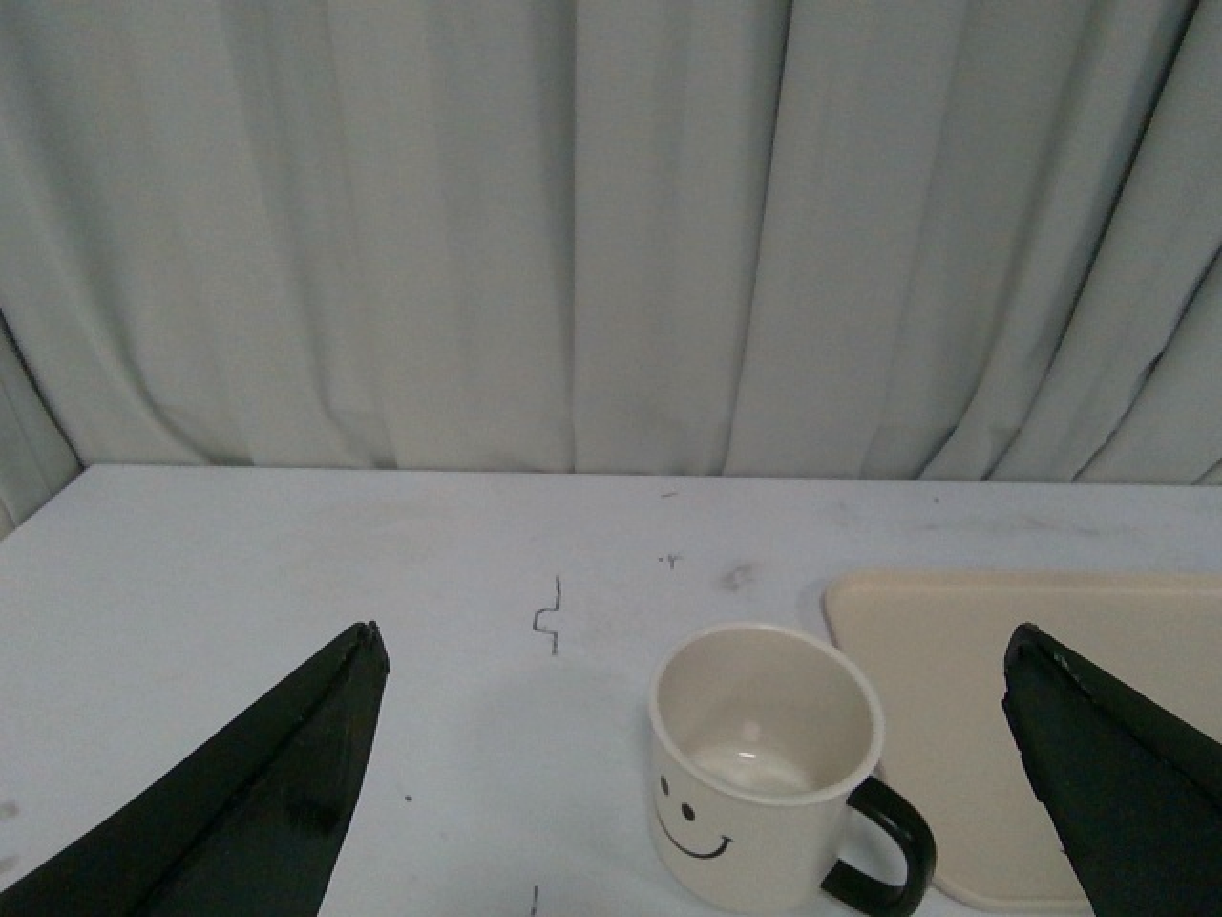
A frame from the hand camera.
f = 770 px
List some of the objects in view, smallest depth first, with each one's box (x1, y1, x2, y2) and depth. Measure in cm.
white mug: [649, 623, 936, 917]; 38.1 cm
gray curtain: [0, 0, 1222, 483]; 49.5 cm

